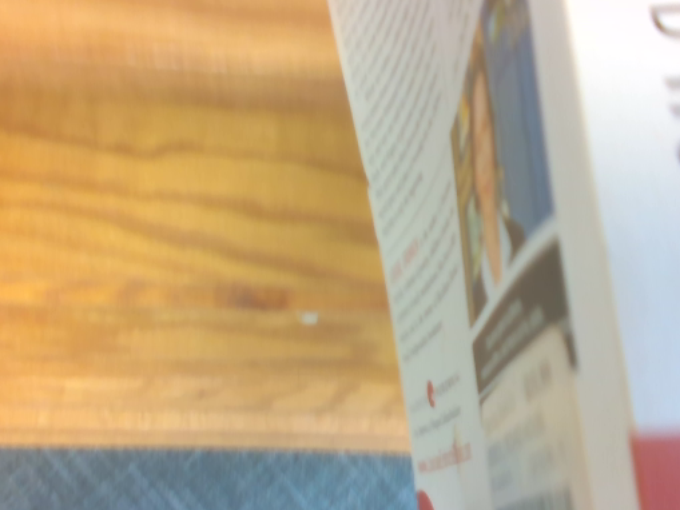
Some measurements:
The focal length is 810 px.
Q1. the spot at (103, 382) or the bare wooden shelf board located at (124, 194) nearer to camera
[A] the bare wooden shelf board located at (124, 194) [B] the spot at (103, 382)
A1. [A]

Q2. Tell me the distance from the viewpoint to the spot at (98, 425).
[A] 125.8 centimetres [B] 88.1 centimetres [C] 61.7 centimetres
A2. [B]

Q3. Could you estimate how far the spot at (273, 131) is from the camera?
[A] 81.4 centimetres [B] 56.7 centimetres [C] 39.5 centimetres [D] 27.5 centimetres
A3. [B]

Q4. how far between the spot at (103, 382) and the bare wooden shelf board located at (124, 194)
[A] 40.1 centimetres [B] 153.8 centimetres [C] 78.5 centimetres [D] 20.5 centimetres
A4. [A]

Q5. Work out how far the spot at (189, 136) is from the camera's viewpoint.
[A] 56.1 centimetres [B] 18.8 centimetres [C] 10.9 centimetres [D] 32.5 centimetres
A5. [A]

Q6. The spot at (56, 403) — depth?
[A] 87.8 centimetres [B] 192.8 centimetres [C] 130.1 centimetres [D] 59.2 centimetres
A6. [A]

